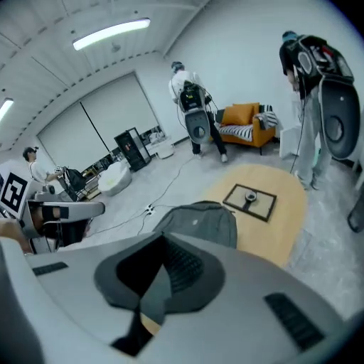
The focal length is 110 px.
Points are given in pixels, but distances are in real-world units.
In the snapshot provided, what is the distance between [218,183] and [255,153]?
4.114 feet

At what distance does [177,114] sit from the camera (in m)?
2.746

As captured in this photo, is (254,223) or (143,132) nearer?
(254,223)

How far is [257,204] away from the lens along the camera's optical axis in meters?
0.422

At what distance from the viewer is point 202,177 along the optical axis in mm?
1475

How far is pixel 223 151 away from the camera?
1.489m

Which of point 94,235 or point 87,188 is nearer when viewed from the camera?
point 94,235

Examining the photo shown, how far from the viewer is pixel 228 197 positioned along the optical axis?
1.710 feet

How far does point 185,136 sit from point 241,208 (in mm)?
3121

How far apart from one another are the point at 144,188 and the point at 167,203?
70.4 cm

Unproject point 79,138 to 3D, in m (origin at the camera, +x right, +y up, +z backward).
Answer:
(-2.511, 1.108, -1.850)

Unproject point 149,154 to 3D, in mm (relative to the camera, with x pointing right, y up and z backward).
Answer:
(-890, 750, -2775)

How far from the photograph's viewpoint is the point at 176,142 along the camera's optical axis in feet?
10.289

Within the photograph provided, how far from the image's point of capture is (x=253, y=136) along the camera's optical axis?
4.192 ft

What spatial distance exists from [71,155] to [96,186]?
1.079m

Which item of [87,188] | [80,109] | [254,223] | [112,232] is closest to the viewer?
[254,223]

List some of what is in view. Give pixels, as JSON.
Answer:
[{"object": "strap", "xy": [153, 294]}]

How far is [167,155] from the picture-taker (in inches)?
101.78
